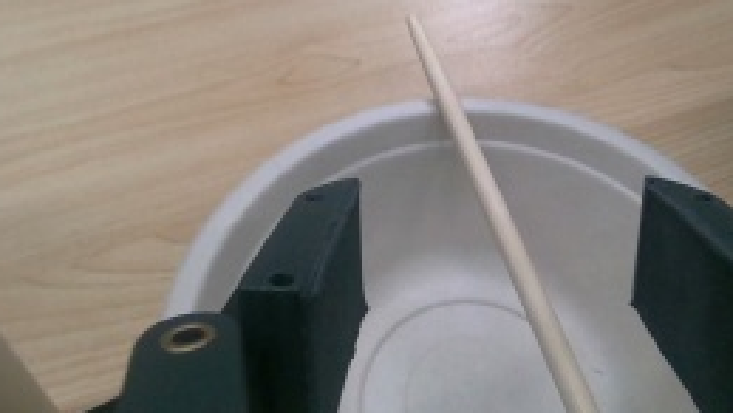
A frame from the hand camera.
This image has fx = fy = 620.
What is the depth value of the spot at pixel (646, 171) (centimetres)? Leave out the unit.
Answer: 15.0
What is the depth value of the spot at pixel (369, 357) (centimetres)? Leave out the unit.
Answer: 16.8
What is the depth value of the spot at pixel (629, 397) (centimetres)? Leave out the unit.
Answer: 15.3
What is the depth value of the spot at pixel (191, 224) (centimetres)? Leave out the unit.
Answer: 19.6
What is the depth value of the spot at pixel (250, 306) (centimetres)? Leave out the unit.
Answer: 7.5
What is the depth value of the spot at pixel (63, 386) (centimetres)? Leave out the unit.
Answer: 16.8
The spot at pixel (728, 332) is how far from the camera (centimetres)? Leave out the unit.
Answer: 7.3
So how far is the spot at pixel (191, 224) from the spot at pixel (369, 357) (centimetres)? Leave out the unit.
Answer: 7.0
